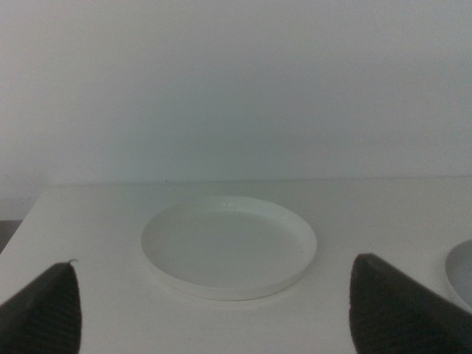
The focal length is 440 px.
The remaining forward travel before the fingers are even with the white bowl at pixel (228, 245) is 31.9 centimeters.
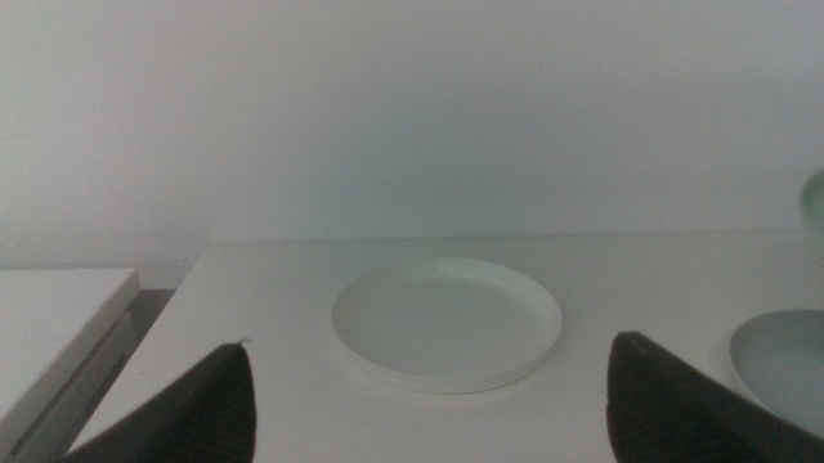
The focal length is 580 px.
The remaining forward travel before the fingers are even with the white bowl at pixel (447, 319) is 32.2 centimeters.
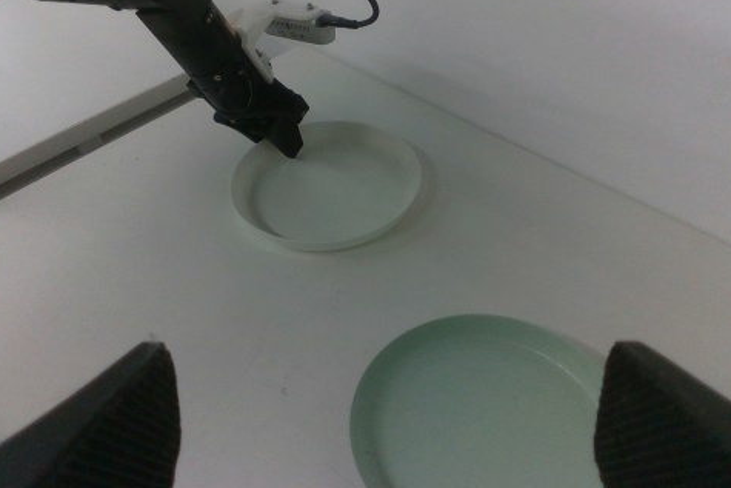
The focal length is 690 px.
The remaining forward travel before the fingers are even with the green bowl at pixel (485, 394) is 32.9 centimeters.
